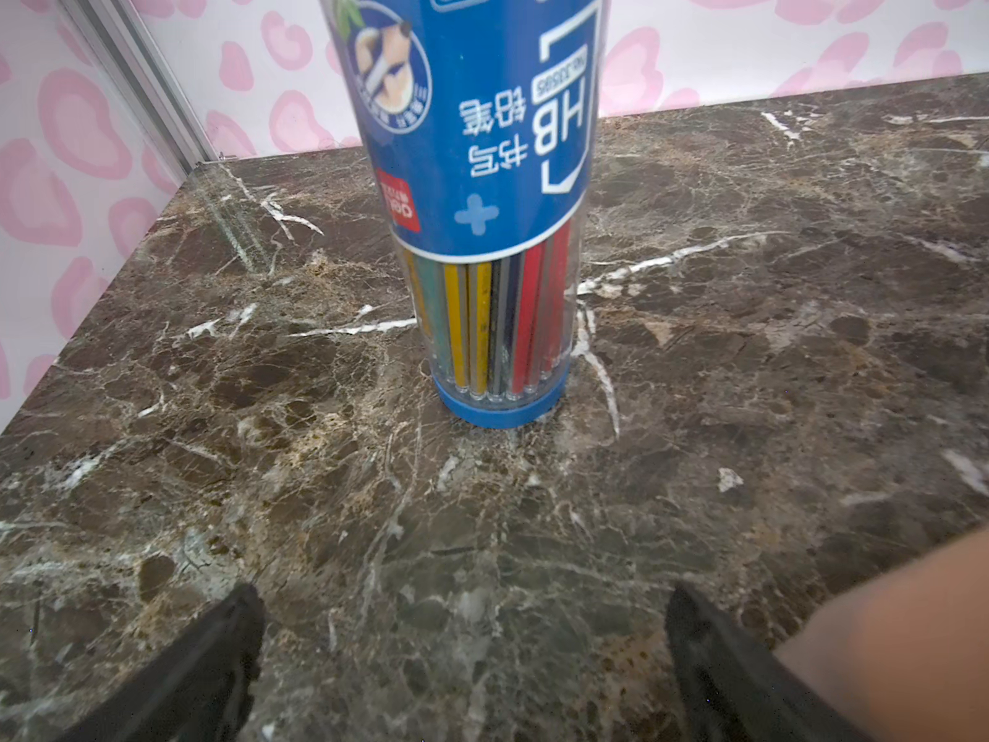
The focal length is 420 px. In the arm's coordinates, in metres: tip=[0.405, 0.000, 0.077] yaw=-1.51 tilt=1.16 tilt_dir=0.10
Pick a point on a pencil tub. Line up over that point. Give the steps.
Pencil tub: pixel (472, 78)
Where the gripper would land: (478, 648)
Gap right in the image ≈ 0.009 m
Gap up in the image ≈ 0.074 m
Image right, in the arm's axes = (cos(yaw), sin(yaw)) = (cos(-1.51), sin(-1.51)) = (0.061, -0.998)
Image up, in the arm's axes = (-sin(yaw), cos(yaw)) = (0.998, 0.061)
Move = gap right * image right + gap up * image up = 0.009 * (0.061, -0.998) + 0.074 * (0.998, 0.061) = (0.074, -0.004) m
Target = tip + move = (0.405, 0.000) + (0.074, -0.004) = (0.479, -0.004) m
Length of the move = sqrt(0.074^2 + (-0.004)^2) = 0.074 m
Lined up before moving (within 0.02 m)? 0.074 >= 0.02, so no
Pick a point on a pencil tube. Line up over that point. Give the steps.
Pencil tube: pixel (456, 271)
Where the gripper would land: (478, 648)
Gap right in the image ≈ 0.002 m
Gap up in the image ≈ 0.078 m
Image right, in the arm's axes = (cos(yaw), sin(yaw)) = (cos(-1.51), sin(-1.51)) = (0.061, -0.998)
Image up, in the arm's axes = (-sin(yaw), cos(yaw)) = (0.998, 0.061)
Move = gap right * image right + gap up * image up = 0.002 * (0.061, -0.998) + 0.078 * (0.998, 0.061) = (0.078, 0.003) m
Target = tip + move = (0.405, 0.000) + (0.078, 0.003) = (0.483, 0.003) m
Length of the move = sqrt(0.078^2 + 0.003^2) = 0.078 m
Lined up before moving (within 0.02 m)? 0.078 >= 0.02, so no
